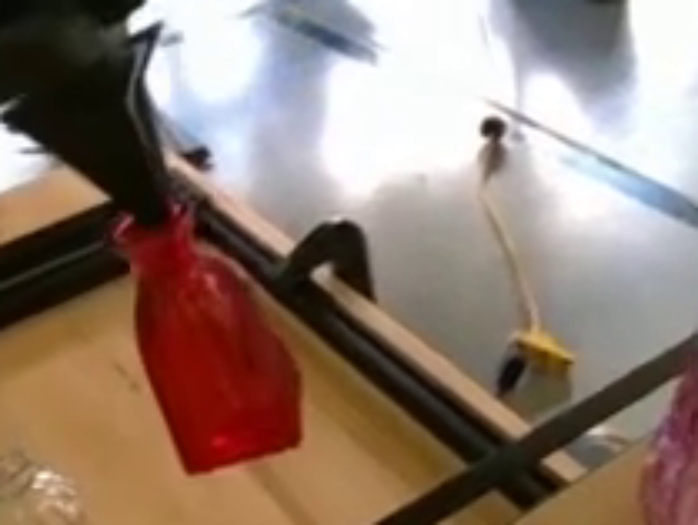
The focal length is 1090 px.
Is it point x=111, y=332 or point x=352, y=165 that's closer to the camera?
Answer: point x=111, y=332
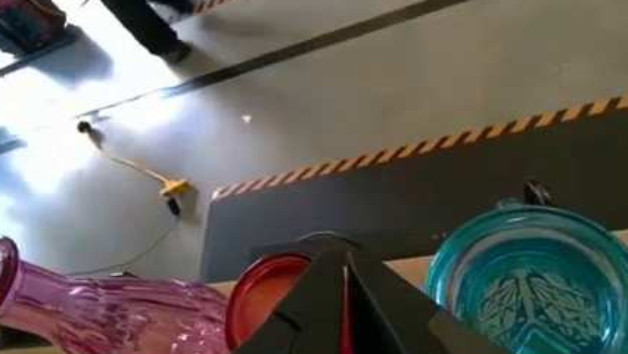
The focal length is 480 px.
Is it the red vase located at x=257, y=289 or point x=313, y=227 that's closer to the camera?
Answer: red vase located at x=257, y=289
